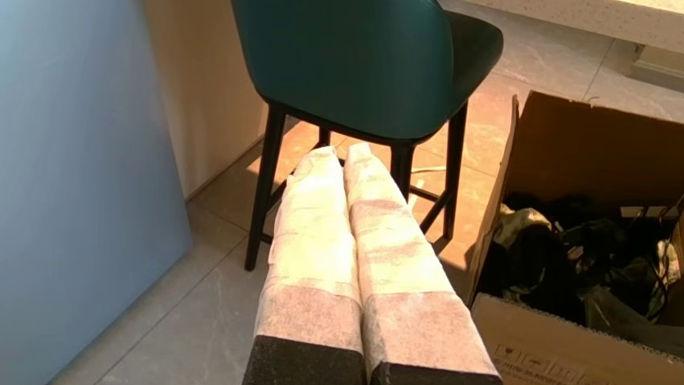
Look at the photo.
the open cardboard box at x=592, y=369 distance to camera	937 mm
closest to lens, the spot at x=600, y=69 or the spot at x=489, y=142	the spot at x=489, y=142
estimated 3D distance, the open cardboard box at x=592, y=369 to the spot at x=235, y=291	783 mm
the spot at x=636, y=142 range from camera	1177 mm
the spot at x=235, y=291 distance from lens	1281 mm
range to the spot at x=587, y=307	1096 mm
sensor-to-spot at x=198, y=334 distance	1193 mm
